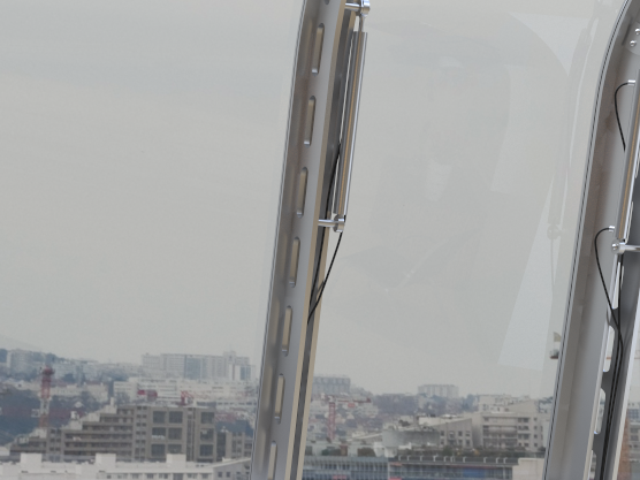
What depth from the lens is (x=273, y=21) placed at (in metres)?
4.28

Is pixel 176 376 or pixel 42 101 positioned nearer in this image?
pixel 42 101

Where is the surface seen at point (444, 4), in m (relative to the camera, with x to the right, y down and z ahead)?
(0.54, -1.02, 4.46)

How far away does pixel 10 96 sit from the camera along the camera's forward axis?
4.00 meters

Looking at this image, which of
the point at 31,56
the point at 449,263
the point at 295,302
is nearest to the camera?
the point at 31,56

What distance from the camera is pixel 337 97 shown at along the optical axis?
420 cm

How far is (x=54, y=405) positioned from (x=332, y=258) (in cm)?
135

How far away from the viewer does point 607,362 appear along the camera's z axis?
502 centimetres

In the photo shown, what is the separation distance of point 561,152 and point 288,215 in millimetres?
1341

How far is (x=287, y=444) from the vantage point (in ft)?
13.9

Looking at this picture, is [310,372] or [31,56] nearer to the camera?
[31,56]

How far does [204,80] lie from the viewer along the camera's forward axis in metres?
4.24

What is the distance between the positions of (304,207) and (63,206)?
3.35ft

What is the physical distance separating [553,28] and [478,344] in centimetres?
147

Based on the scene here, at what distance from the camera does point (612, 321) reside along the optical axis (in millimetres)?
4807

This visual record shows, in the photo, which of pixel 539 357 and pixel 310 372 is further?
pixel 539 357

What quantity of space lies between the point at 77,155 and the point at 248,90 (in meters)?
0.77

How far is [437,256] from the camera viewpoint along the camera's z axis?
4.67 m

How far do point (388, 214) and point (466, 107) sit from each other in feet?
1.95

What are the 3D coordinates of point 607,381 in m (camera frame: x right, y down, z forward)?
(1.31, 0.65, 4.81)

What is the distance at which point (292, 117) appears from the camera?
4.33 meters

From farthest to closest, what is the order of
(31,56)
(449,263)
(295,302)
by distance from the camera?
1. (449,263)
2. (295,302)
3. (31,56)

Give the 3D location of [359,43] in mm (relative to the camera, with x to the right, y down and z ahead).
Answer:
(157, -788, 4110)
